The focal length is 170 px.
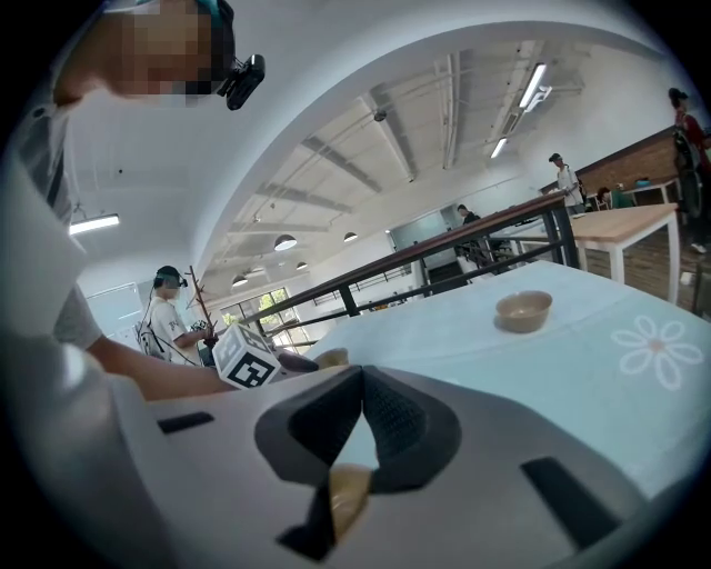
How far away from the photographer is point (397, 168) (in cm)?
466.6

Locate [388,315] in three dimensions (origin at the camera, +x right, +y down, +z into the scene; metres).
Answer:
(0.117, 0.141, 0.711)

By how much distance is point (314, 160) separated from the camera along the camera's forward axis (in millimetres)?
3171

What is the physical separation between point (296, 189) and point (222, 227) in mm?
2953

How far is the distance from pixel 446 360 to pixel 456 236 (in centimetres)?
61.8

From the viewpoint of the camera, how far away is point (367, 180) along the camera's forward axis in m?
4.805

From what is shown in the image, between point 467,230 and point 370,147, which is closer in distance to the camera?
point 467,230

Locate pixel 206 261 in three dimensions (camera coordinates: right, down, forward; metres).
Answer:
(-2.592, -0.344, 2.217)

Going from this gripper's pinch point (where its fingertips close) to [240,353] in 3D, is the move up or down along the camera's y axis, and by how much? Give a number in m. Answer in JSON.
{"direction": "down", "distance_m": 0.041}

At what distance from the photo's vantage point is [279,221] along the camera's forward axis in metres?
4.870

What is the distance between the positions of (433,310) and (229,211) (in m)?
2.110

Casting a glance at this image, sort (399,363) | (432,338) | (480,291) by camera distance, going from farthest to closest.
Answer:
(480,291) → (432,338) → (399,363)

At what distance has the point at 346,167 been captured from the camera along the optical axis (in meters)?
3.847

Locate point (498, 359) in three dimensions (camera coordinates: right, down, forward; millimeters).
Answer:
(235, 132, 226)

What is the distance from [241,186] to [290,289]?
211.35 inches

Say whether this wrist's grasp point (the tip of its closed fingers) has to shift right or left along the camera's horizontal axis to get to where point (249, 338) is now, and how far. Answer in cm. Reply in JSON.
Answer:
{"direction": "left", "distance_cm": 15.9}

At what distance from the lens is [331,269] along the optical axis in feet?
21.492

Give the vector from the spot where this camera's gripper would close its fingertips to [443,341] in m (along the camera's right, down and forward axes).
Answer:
(0.199, 0.085, 0.250)

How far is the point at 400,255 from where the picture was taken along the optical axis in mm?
845

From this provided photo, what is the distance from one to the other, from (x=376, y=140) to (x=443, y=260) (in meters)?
4.698

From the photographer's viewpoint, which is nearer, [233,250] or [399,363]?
[399,363]

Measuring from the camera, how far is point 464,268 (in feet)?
14.681

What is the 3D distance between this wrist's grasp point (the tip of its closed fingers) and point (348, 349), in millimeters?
459

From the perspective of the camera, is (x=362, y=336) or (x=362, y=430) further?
(x=362, y=336)

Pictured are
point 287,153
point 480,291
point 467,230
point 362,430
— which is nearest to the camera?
point 362,430

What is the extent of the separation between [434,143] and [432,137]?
335 mm

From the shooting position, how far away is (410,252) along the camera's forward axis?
2.688 feet
